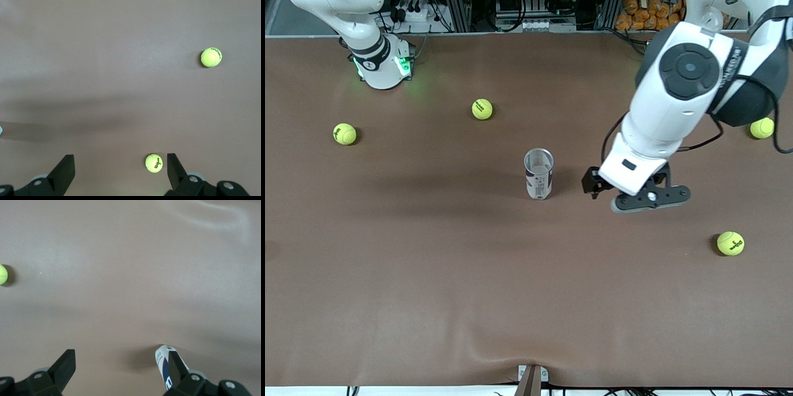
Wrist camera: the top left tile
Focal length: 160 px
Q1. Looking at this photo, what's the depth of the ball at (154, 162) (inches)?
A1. It's roughly 23.6 inches from the lens.

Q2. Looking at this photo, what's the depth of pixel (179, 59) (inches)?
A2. It's roughly 23.2 inches from the lens.

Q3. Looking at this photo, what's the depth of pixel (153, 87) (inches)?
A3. It's roughly 24.0 inches from the lens.

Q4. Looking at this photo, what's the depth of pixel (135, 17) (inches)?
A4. It's roughly 22.4 inches from the lens.

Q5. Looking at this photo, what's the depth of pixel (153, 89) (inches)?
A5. It's roughly 24.1 inches from the lens.

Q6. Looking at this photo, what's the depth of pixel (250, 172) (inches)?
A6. It's roughly 26.0 inches from the lens.

